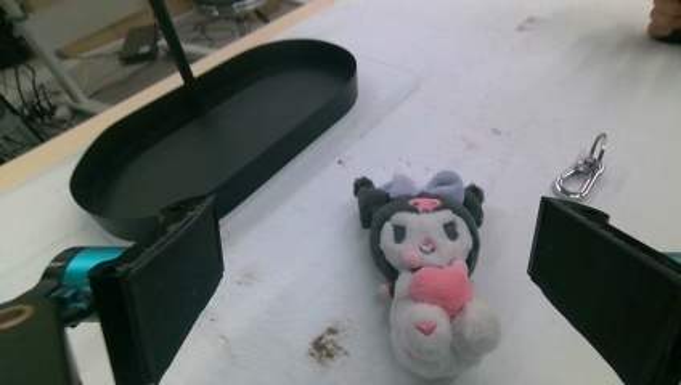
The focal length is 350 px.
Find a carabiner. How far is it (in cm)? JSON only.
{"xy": [587, 169], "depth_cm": 27.2}
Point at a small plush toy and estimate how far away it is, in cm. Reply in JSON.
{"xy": [424, 220], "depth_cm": 19.4}
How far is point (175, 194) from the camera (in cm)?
29.7
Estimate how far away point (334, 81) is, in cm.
40.0
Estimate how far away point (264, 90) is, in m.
0.40
